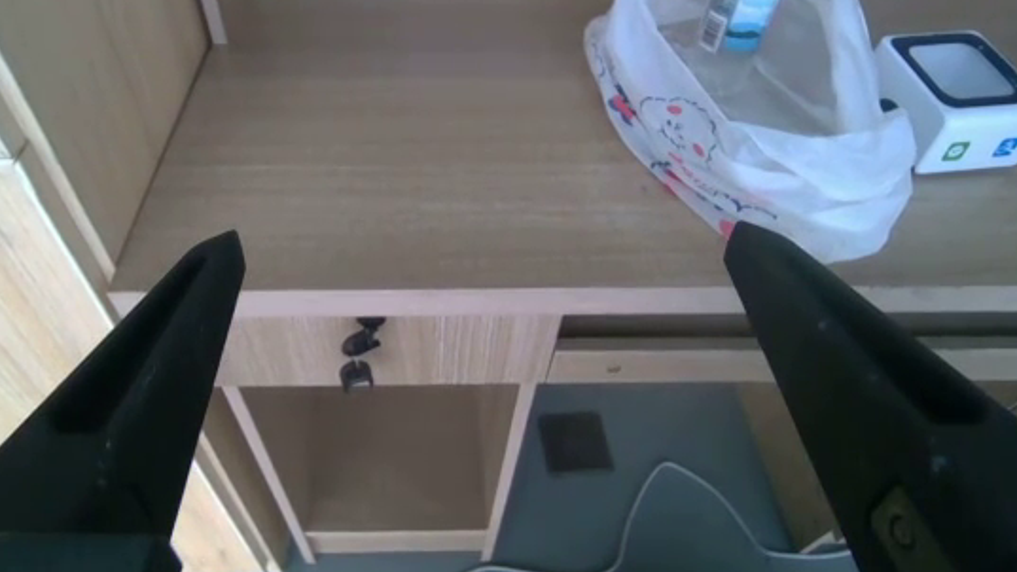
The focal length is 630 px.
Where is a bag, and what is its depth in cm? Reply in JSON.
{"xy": [758, 129], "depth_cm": 40.2}
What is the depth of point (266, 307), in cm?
43.2
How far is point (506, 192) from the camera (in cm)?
49.2
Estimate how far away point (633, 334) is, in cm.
52.2
